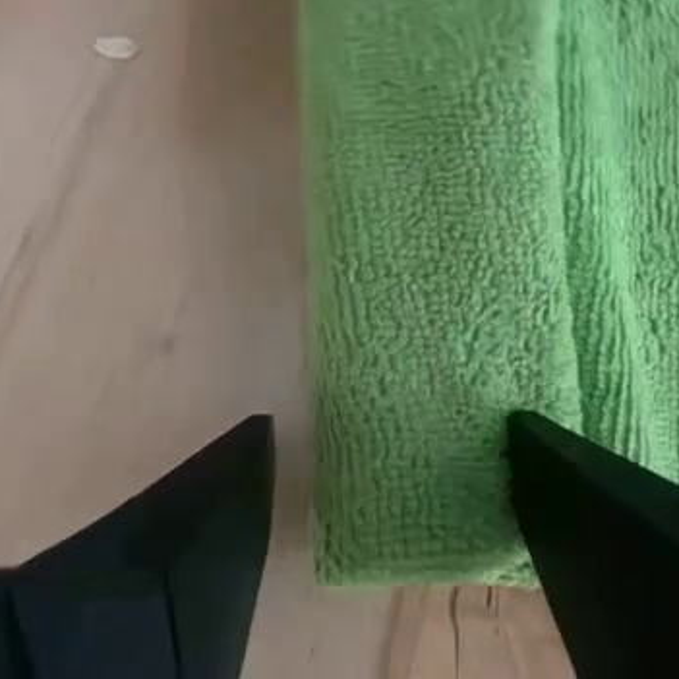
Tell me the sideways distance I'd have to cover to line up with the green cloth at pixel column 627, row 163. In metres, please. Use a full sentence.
Taken left-right from the claw, the green cloth at pixel column 627, row 163 is located 0.051 metres to the right.
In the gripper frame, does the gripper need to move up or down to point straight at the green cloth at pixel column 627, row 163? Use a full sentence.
To aim directly at the green cloth at pixel column 627, row 163, the end effector must shift, in its own frame, up.
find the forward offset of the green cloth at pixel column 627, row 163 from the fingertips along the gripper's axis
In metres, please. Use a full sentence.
Ignoring sideways offset, the green cloth at pixel column 627, row 163 is ahead of the fingertips along the tool axis by 0.042 metres.
